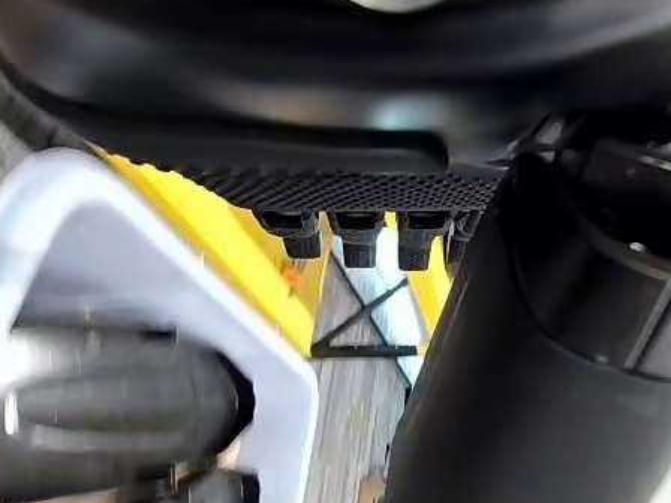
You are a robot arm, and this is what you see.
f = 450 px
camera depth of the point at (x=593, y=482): 2.1 inches
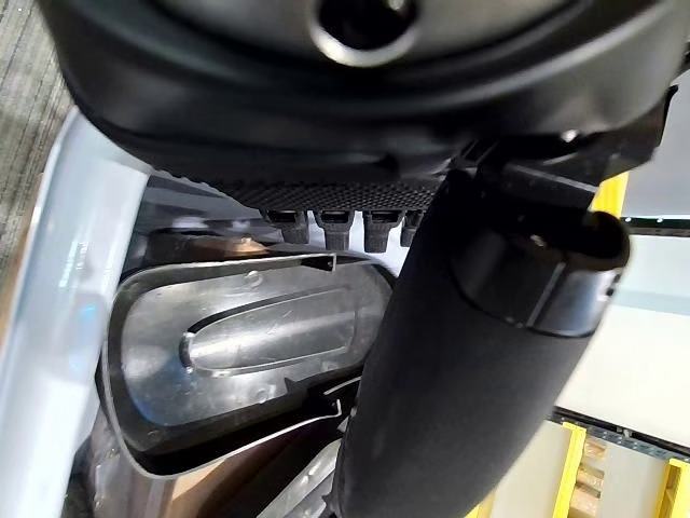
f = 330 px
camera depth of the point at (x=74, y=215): 4.7 inches
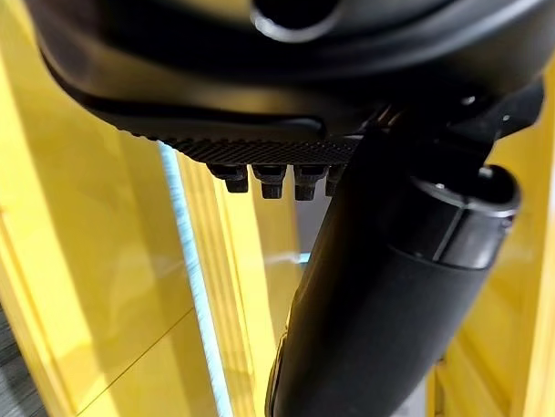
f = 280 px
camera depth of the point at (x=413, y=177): 2.0 inches
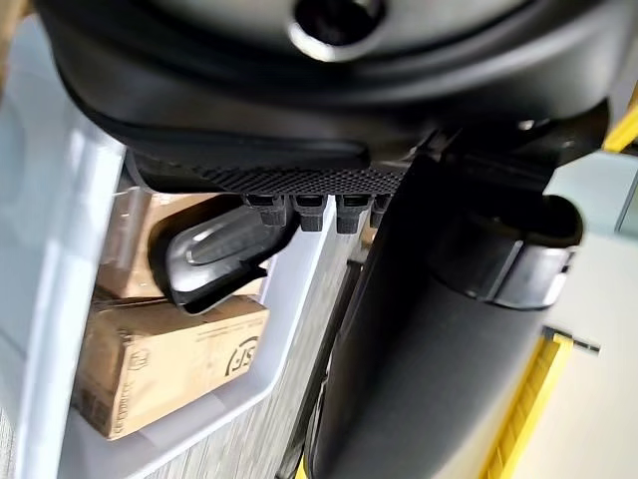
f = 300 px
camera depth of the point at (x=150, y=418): 15.8 inches
